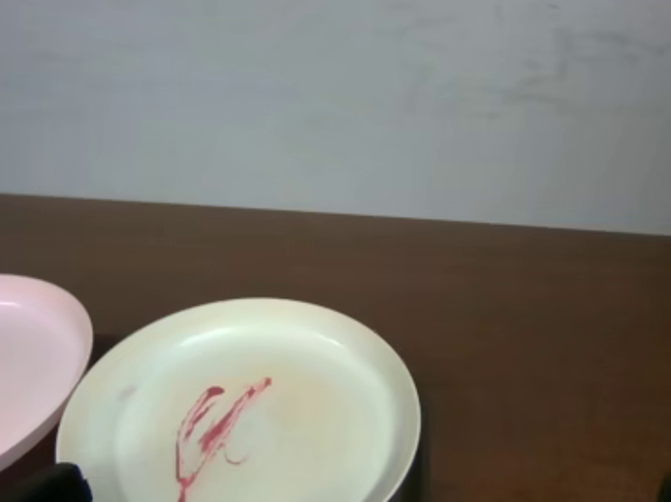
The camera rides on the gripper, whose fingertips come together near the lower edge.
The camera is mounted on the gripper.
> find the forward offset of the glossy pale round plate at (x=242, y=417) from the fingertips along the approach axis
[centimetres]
19.7 centimetres
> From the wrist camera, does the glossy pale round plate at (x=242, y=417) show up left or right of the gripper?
Left
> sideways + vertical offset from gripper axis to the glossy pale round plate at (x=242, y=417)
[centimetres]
7.2 centimetres left / 13.7 centimetres down
